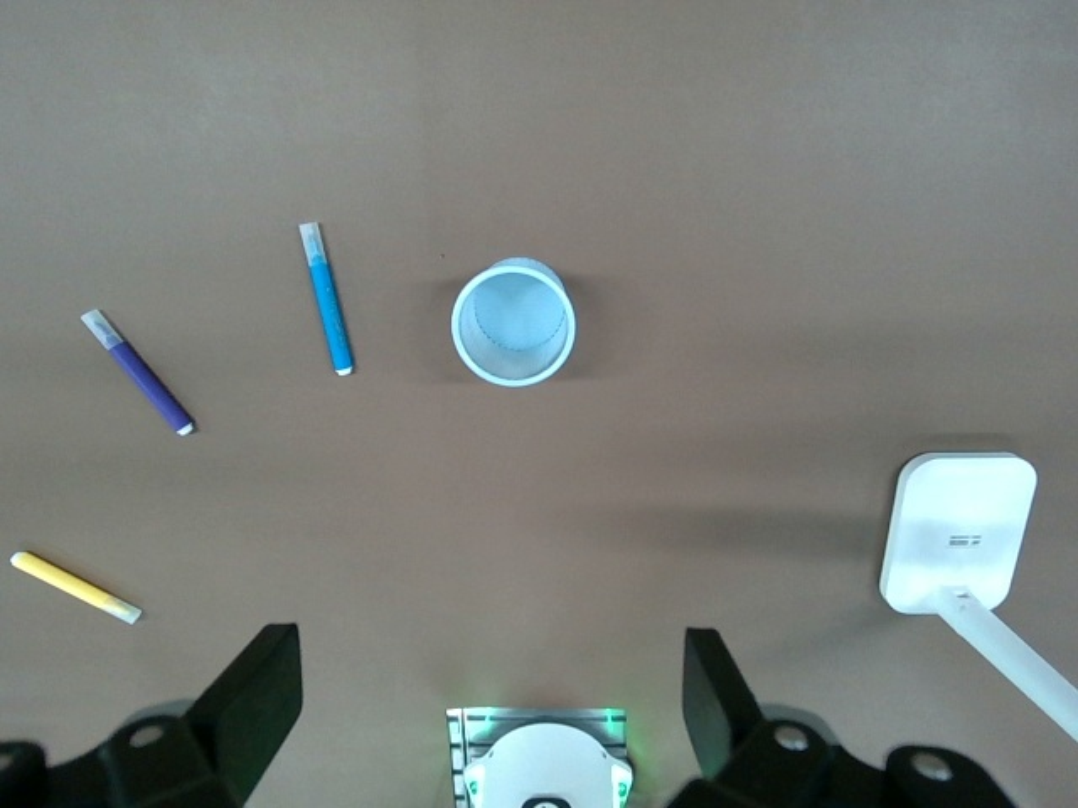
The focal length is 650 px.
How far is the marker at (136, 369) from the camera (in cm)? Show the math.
Physical size ~ 13.6 cm
Edges: (87, 311), (190, 432)
Apparent size = sqrt((190 - 87)**2 + (432 - 311)**2) = 159 px
Distance = focal length * physical size / apparent size = 650 * 13.6 / 159 = 55.6 cm
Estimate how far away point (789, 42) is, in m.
0.50
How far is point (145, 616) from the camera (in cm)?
68.2
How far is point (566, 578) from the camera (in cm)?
65.6
